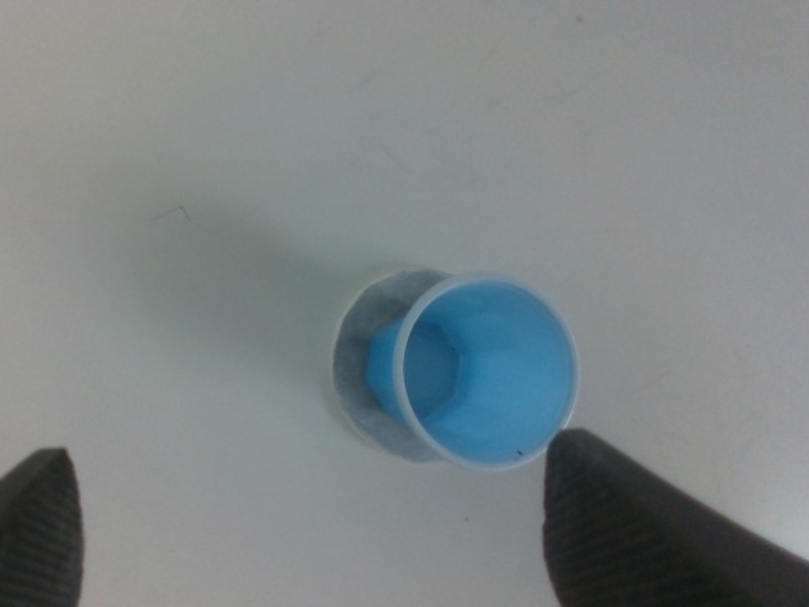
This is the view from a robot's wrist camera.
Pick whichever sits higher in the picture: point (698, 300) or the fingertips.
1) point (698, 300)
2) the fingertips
1)
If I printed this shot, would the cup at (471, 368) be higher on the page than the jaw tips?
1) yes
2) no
1)
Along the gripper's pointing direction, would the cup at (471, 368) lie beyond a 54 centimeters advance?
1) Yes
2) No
2)
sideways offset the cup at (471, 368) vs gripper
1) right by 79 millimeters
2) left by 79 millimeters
1)
